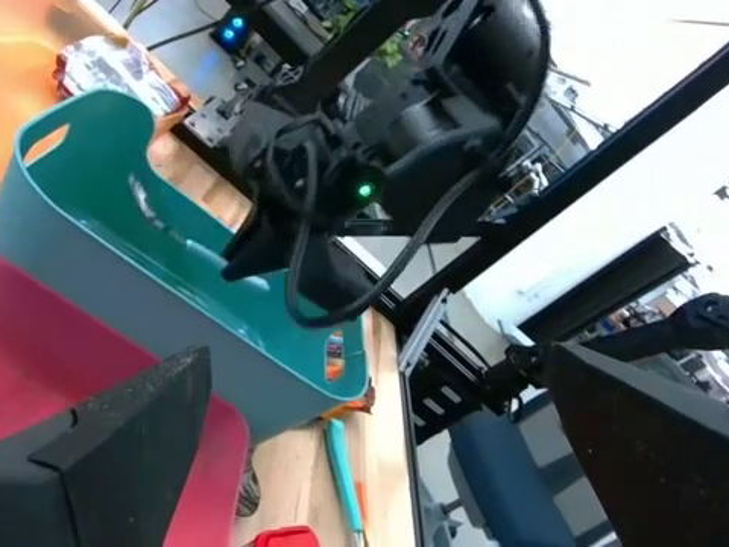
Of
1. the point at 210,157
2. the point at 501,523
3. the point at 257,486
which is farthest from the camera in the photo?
the point at 501,523

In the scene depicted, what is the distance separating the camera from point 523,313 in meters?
4.759

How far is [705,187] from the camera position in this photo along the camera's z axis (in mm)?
4027

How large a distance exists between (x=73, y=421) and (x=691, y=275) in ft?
16.662

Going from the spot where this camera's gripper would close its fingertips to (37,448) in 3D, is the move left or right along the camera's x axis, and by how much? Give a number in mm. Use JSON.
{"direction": "left", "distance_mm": 45}

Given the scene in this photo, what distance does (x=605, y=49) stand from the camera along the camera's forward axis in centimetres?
446.9

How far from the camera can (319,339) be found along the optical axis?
0.455 metres

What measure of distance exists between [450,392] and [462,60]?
0.683 meters

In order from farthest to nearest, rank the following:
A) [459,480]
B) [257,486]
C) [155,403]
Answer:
[459,480]
[257,486]
[155,403]

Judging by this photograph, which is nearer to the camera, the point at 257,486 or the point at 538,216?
the point at 257,486

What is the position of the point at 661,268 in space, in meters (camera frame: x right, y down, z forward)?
(2.642, -0.047, 4.518)

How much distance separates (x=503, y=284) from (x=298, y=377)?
4.634 meters

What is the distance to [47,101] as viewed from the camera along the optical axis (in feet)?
1.607

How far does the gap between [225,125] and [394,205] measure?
561 mm

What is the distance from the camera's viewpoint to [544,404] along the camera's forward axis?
1993mm

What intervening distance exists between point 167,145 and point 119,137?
0.248 meters

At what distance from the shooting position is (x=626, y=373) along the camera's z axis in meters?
0.091

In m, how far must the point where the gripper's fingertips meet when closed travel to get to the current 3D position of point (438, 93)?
0.222

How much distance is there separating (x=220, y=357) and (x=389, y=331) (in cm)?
50.2

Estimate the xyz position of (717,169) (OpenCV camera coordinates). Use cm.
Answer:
(274.0, -80.9, 396.1)

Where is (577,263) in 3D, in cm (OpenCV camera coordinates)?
(190.6, -8.8, 451.7)

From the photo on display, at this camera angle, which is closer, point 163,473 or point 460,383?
point 163,473

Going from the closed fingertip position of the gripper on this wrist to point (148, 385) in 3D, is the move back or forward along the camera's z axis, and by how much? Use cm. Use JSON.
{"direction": "back", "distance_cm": 2.8}

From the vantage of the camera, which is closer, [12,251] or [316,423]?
[12,251]

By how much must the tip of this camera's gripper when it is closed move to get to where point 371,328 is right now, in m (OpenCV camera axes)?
(0.005, 0.063, 0.633)

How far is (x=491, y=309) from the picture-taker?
4.813 m

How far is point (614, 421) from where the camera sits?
0.087 metres
